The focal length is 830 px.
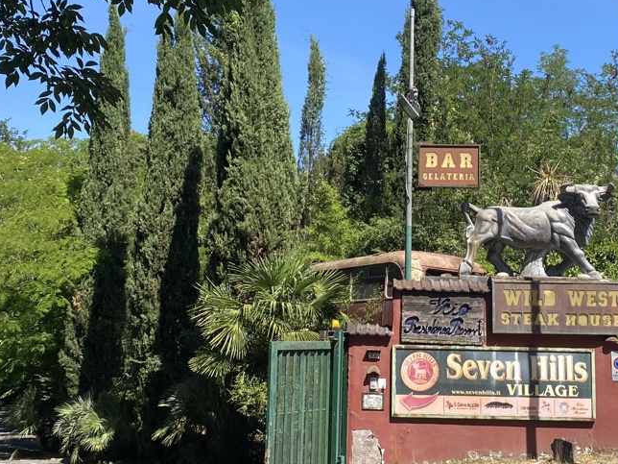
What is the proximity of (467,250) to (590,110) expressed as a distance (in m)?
24.2

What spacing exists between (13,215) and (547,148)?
615 inches

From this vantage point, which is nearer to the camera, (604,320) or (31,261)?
(604,320)

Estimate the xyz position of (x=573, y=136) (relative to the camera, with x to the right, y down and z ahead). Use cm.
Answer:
(948, -340, 2916)

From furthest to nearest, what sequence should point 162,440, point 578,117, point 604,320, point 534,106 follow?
point 578,117 > point 534,106 > point 162,440 > point 604,320

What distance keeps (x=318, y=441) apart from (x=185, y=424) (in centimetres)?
416

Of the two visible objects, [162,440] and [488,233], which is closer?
[488,233]

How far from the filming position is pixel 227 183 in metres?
16.1

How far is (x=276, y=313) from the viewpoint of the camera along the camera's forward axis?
1358cm

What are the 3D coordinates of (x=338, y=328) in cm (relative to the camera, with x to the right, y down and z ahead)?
(45, 144, 1272)

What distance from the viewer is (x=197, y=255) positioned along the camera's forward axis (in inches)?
724

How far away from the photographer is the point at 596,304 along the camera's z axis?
39.8 feet

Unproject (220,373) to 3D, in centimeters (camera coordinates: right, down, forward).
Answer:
(-140, 224, 1367)

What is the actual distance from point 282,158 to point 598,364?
7.27 m

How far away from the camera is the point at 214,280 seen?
53.8ft

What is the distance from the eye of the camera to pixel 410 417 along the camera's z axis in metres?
12.2

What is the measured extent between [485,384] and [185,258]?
806cm

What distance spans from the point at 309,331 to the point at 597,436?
15.1 ft

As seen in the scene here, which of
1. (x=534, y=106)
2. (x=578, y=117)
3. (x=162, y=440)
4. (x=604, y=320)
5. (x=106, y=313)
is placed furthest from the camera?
(x=578, y=117)

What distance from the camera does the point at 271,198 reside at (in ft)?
52.3

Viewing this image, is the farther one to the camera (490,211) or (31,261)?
(31,261)

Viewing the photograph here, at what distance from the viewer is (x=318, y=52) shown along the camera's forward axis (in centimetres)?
4765

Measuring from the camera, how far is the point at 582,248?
12.9 m
